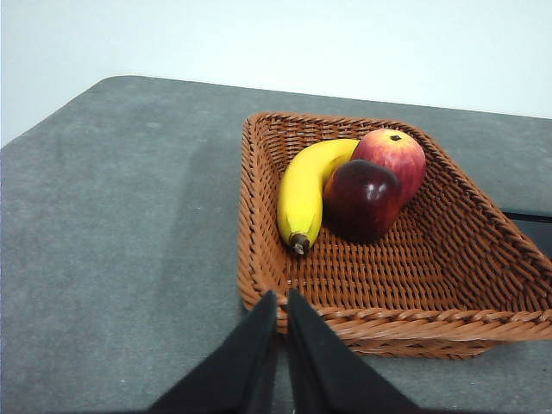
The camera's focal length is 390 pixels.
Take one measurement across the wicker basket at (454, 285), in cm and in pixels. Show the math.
Real size ≈ 19.5 cm
Edges: (239, 230), (532, 242)
Size in the image = sqrt((532 - 239)^2 + (242 - 230)^2) = 293 px
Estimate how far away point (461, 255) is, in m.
0.302
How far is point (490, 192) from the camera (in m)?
0.457
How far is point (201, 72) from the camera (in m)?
0.687
